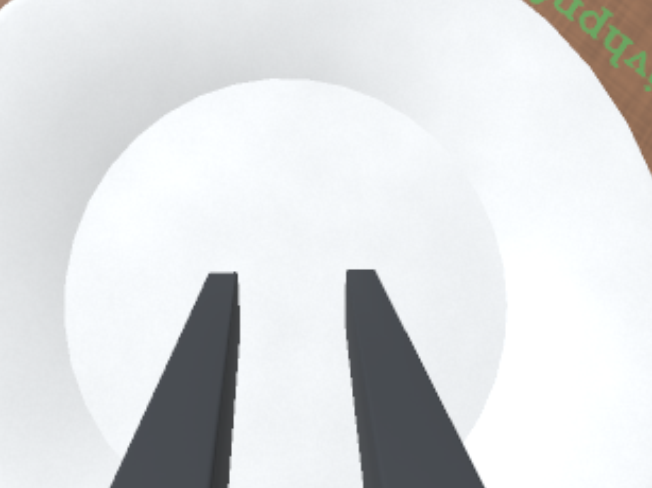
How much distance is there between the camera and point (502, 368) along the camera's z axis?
0.701 feet

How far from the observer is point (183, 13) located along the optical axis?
198 millimetres

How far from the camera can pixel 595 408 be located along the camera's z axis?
0.687ft

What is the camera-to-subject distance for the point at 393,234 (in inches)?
8.32

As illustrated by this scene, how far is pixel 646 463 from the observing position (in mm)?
207

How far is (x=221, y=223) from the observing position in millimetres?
202

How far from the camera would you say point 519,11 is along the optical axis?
0.697ft

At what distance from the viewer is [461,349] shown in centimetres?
21.2
